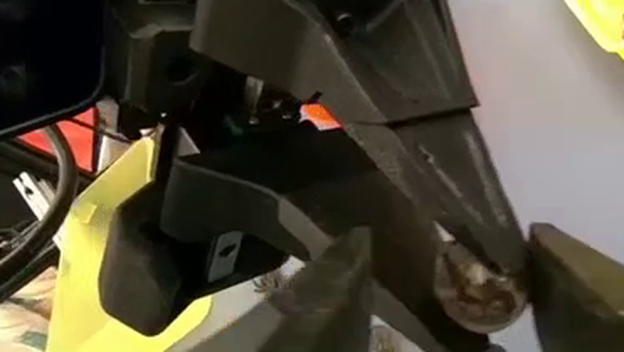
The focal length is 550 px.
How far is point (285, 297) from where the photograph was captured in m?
0.075

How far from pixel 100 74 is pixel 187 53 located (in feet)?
0.067

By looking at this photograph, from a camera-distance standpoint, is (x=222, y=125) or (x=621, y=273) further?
(x=222, y=125)

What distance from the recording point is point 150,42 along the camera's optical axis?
0.120 m

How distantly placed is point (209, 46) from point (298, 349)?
72 mm

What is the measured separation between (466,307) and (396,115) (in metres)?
0.038

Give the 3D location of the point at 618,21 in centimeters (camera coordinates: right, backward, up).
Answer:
(18.9, -31.2, 9.6)

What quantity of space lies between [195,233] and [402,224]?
0.058 m

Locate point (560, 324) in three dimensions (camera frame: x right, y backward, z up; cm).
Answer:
(3.9, -8.2, -2.3)

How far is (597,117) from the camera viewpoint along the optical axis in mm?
303

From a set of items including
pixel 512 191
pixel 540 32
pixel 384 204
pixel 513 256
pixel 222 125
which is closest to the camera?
pixel 513 256

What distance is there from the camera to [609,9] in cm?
32.3

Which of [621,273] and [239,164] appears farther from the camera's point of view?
[239,164]

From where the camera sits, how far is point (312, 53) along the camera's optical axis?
107 millimetres

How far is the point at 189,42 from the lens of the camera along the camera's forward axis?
0.126 metres

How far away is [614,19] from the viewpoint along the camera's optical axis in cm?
31.6

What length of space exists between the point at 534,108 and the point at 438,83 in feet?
0.870

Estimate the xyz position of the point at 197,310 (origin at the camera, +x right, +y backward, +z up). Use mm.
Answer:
(-94, -487, -113)

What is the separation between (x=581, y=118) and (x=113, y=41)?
0.275 m

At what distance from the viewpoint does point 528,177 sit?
1.049ft

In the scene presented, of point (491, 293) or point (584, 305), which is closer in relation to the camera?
point (584, 305)

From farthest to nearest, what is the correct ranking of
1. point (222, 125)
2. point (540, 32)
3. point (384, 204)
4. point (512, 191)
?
point (540, 32) > point (512, 191) > point (222, 125) > point (384, 204)

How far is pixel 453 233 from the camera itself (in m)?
0.100
